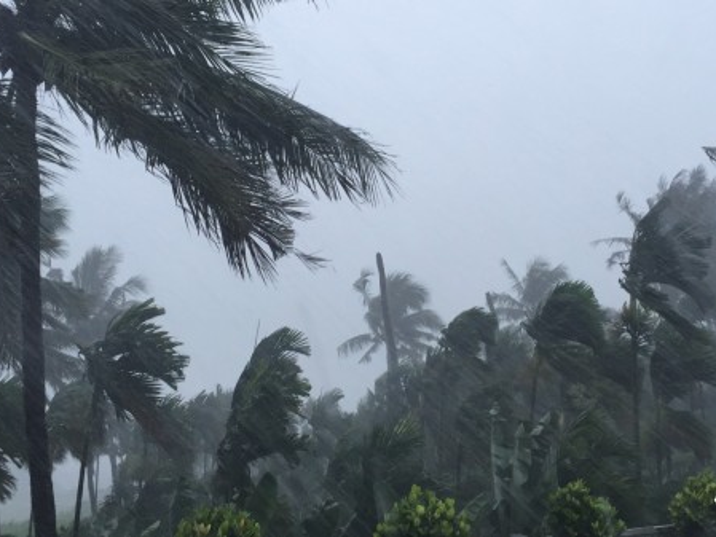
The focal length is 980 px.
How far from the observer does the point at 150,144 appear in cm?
708

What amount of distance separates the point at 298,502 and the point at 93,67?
17127 mm

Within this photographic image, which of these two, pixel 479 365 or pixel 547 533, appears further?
pixel 479 365

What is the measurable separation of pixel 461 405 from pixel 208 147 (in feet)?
34.6

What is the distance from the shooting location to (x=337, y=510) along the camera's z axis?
10351 mm

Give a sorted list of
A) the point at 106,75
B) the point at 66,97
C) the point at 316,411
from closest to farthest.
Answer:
the point at 106,75, the point at 66,97, the point at 316,411

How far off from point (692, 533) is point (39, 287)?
27.0ft

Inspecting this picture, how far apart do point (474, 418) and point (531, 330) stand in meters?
2.06

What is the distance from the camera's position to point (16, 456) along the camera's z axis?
10.1m

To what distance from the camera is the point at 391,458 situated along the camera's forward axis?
11.6 metres

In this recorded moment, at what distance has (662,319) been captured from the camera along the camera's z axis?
16266 millimetres

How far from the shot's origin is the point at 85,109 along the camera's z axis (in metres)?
7.43

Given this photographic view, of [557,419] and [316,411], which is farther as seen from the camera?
[316,411]

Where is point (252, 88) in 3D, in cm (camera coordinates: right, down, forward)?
(-82, -140, 759)

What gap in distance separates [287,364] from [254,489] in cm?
190

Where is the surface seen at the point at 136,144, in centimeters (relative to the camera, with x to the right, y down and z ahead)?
(-174, -97, 769)

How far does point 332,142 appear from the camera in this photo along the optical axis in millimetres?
7948

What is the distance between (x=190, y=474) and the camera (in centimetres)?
1508

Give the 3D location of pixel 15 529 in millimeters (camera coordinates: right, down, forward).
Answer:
(-13383, 10213, 38430)

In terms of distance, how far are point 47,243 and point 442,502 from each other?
4574 millimetres

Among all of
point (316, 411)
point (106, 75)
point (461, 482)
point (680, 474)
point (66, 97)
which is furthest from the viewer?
point (316, 411)

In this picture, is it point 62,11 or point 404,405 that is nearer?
point 62,11

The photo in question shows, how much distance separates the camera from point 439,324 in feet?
154
